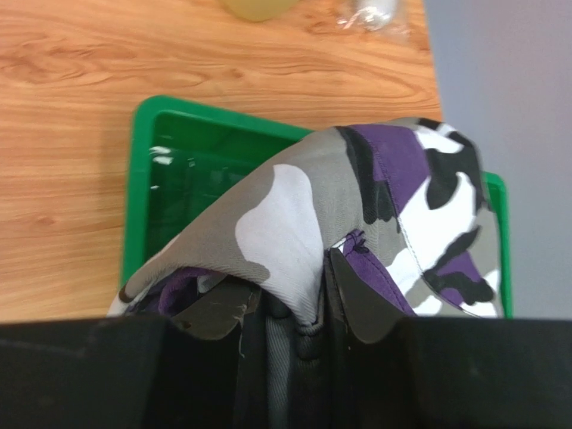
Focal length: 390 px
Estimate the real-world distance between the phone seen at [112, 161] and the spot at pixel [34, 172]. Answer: There isn't a phone in this view.
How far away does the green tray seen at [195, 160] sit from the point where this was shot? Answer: 297 mm from the camera.
